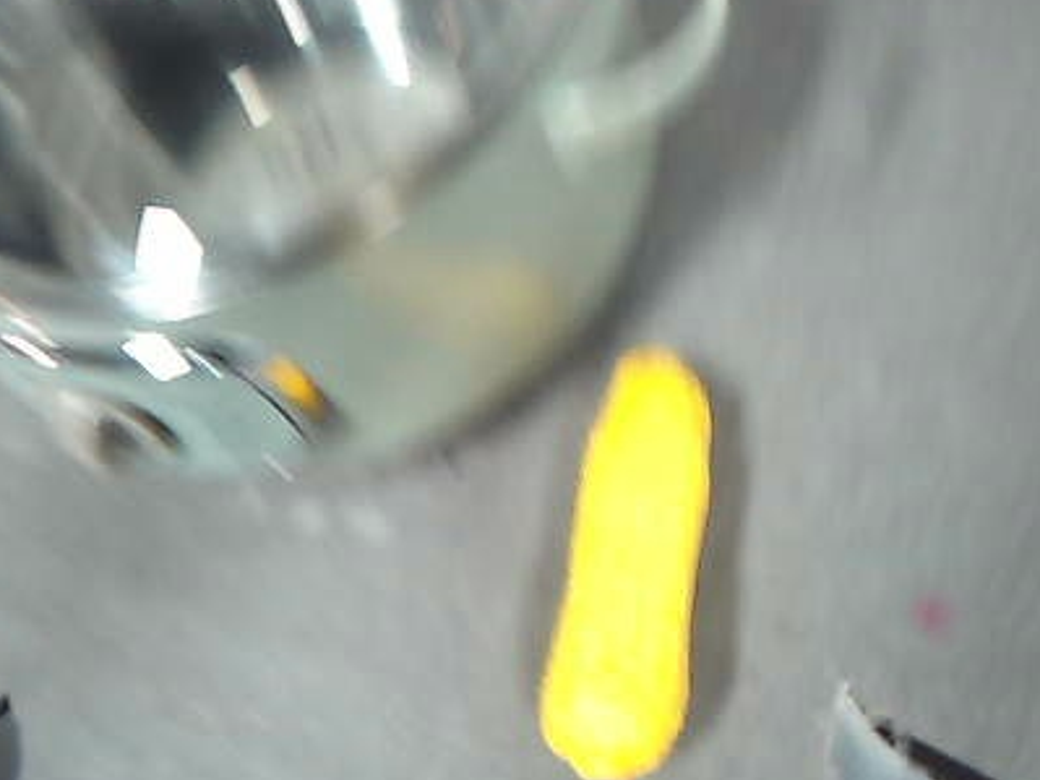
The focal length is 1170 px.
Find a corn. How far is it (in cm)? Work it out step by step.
Location: (634, 562)
Edges: (566, 554), (700, 577)
Apparent span = sqrt((700 - 566)^2 + (577 - 554)^2) = 136 px
Actual span: about 4.1 cm
Depth = focal length * actual span / apparent span = 1170 * 4.1 / 136 = 35.3 cm
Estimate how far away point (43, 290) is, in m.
0.309
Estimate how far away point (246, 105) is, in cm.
45.7
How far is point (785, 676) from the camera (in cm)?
35.3
